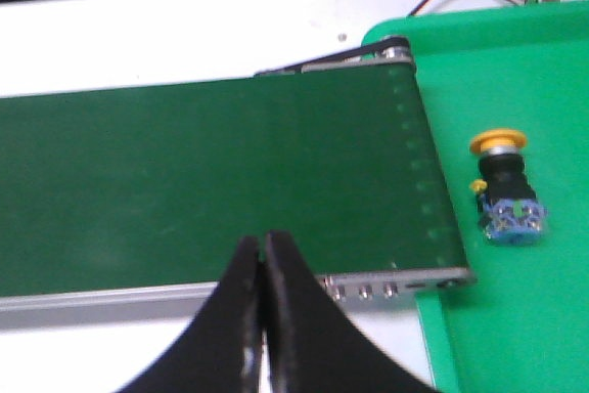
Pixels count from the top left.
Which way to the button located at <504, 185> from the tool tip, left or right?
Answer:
right
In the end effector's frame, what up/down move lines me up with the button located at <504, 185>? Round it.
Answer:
6 cm down
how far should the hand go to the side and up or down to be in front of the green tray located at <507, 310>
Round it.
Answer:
14 cm to the right / 13 cm down
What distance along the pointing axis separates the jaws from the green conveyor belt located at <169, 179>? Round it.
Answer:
~17 cm
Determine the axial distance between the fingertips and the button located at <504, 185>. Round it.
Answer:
~18 cm
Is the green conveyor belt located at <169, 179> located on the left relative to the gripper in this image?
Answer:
yes
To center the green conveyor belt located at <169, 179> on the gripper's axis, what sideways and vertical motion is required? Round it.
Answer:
5 cm to the left / 5 cm down
